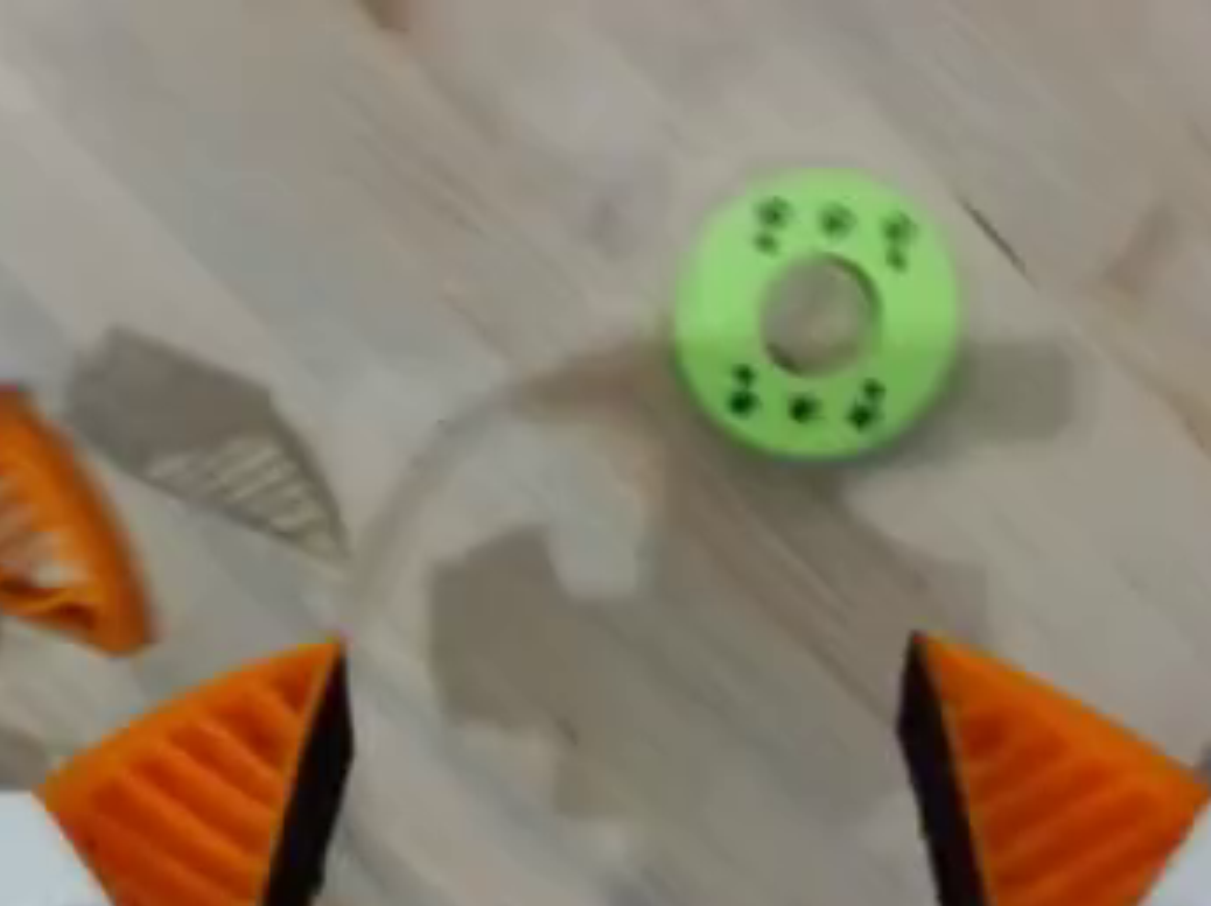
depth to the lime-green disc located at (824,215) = 15.3 inches
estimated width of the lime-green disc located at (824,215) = 3.4 inches
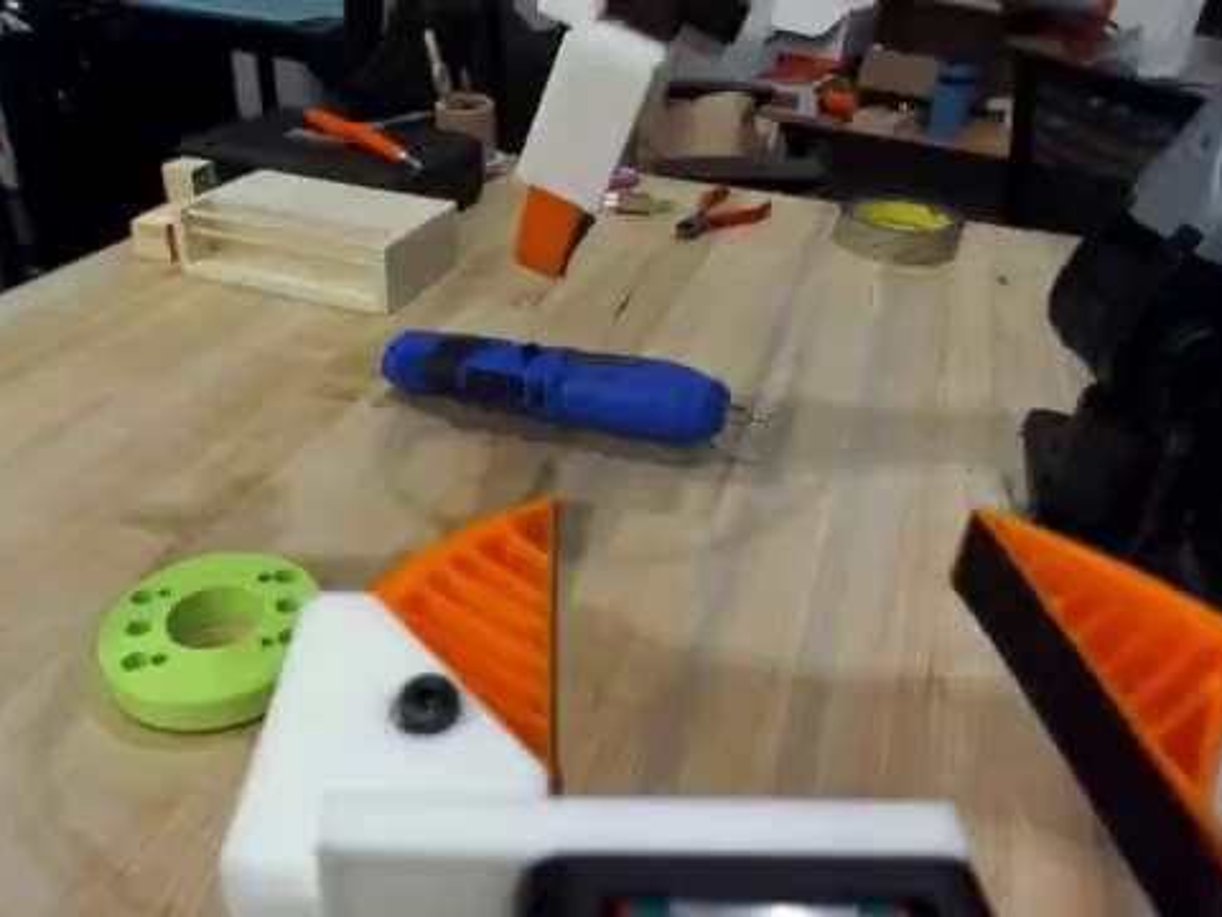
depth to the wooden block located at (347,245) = 26.2 inches
